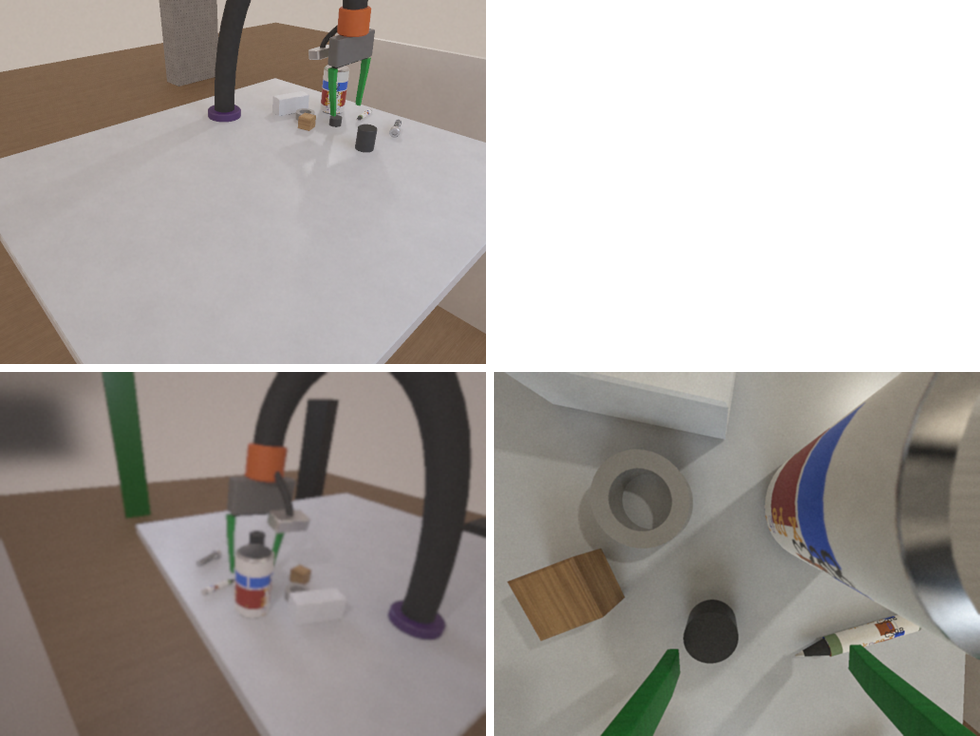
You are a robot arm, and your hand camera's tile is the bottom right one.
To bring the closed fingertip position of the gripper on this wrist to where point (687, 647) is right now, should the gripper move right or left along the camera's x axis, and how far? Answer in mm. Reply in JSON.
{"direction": "left", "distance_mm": 42}

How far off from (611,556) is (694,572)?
0.051 meters

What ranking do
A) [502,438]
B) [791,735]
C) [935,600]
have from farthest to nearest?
[791,735]
[502,438]
[935,600]

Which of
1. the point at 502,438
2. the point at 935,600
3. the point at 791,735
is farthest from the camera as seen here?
the point at 791,735

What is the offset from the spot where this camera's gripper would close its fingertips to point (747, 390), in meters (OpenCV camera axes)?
(-0.008, -0.148, 0.011)

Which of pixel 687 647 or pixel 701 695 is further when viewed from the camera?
pixel 701 695

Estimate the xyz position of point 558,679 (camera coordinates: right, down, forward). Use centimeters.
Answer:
(-11.5, 8.1, 16.2)

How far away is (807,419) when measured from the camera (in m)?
0.148

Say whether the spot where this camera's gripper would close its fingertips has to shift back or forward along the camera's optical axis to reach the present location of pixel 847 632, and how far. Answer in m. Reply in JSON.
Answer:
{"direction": "forward", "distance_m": 0.031}

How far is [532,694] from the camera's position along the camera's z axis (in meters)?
0.163

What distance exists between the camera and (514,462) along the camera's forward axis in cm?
14.0

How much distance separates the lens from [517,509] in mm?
144

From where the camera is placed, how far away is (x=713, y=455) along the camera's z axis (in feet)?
0.482

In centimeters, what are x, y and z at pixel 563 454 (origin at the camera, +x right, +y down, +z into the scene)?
(-9.7, -5.6, 14.1)

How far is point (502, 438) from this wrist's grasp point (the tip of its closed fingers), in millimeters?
185

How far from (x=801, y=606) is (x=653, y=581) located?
9.6cm

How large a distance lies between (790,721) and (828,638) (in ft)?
0.230

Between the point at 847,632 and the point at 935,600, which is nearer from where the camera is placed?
the point at 935,600

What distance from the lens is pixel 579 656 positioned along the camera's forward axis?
0.161m

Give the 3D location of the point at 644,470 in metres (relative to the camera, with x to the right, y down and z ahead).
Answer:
(-0.049, -0.044, 0.133)

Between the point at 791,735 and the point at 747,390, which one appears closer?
the point at 747,390

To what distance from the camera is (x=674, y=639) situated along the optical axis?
0.537 ft

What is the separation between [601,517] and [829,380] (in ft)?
0.484

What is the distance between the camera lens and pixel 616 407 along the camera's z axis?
12.4 centimetres

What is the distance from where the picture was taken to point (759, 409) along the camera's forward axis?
5.70 inches

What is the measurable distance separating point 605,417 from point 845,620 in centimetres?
19.2

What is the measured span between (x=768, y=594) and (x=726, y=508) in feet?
0.201
